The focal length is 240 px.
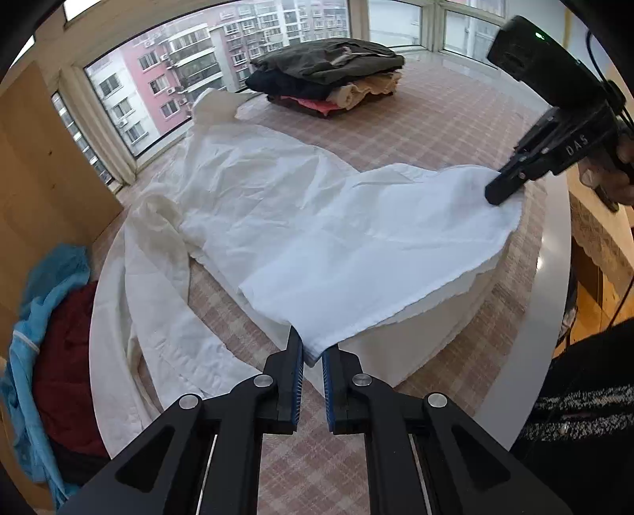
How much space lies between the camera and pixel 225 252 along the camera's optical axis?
22.3 cm

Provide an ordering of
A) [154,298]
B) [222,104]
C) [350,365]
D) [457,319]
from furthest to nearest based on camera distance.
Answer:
1. [222,104]
2. [154,298]
3. [457,319]
4. [350,365]

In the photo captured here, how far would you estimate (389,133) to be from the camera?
34.8 cm

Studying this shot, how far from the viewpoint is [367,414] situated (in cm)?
6.6

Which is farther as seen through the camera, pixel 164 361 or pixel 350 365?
pixel 164 361

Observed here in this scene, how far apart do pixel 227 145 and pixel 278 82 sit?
0.18 metres

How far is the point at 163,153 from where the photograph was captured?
411 mm

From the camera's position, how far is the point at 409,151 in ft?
1.05

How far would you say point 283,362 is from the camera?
9.3 cm

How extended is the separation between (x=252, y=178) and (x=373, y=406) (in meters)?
0.27

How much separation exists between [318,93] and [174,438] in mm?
439

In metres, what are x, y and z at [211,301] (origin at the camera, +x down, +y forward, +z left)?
(0.033, 0.227, 0.102)

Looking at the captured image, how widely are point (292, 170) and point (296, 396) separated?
23.9 centimetres

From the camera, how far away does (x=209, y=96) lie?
0.34m

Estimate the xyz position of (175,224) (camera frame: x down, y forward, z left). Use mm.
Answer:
(-53, 263, 170)

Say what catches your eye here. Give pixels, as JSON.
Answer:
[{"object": "pale wooden cabinet", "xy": [44, 170]}, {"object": "round white counter", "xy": [555, 254]}, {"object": "pink-and-cream checked cloth", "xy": [436, 119]}]

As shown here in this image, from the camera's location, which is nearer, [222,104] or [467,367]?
[467,367]

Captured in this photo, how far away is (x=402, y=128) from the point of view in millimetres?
354
